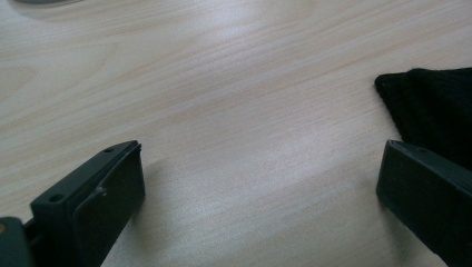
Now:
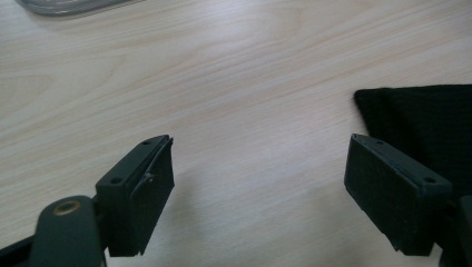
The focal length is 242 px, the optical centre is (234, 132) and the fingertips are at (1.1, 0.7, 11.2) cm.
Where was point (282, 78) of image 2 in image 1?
[297, 63]
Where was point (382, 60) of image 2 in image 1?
[409, 41]
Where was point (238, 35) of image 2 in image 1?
[245, 18]
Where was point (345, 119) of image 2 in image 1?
[369, 109]
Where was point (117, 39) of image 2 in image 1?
[109, 26]
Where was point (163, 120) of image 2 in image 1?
[162, 114]
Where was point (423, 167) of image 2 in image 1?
out of view
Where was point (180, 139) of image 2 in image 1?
[183, 135]
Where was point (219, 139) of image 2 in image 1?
[229, 134]
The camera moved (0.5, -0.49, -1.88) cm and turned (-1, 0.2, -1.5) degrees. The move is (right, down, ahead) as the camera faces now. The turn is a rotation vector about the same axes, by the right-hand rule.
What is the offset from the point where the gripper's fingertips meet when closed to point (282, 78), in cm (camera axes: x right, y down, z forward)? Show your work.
Same point in image 1: (297, 63)
Lens distortion: small
With the camera's turn undone = (297, 63) rotated by (1, -0.2, 1.5) degrees = (298, 60)
Disparity in y = 60 - 78 = -18 px
Pixels from centre = 60 - 132 = -72 px
Depth = (focal length * move down - pixels from centre * move ahead) / disparity = (242 * (-0.49) - (-72) * (-1.88)) / (-18) = (-118.58 - 135.36) / (-18) = -253.94 / (-18) = 14.1 cm
Right of the camera = (x - centre x) * depth / focal length = (282 - 234) * 14.1 / 242 = 2.8 cm
Down from the camera = (y - centre y) * depth / focal length = (78 - 132) * 14.1 / 242 = -3.1 cm
From the fingertips = (right, down, depth) - fingertips = (2.8, -3.1, 14.1) - (1.1, 0.7, 11.2) = (1.7, -3.8, 2.9) cm
Between the fingers? no
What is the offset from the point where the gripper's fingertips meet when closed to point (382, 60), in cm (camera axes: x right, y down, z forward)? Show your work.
Same point in image 1: (409, 41)
Lens distortion: small
With the camera's turn undone = (409, 41) rotated by (1, -0.2, 1.5) degrees = (411, 41)
Disparity in x = 411 - 382 = 29 px
Pixels from centre = 411 - 234 = 177 px
Depth = (focal length * move right - pixels from centre * move ahead) / disparity = (242 * 0.5 - 177 * (-1.88)) / 29 = (121 - (-332.76)) / 29 = 453.76 / 29 = 15.6 cm
Right of the camera ~ 9.6 cm
Down from the camera ~ -4.8 cm
From the fingertips = (right, down, depth) - fingertips = (9.6, -4.8, 15.6) - (1.1, 0.7, 11.2) = (8.5, -5.5, 4.4) cm
Between the fingers? no
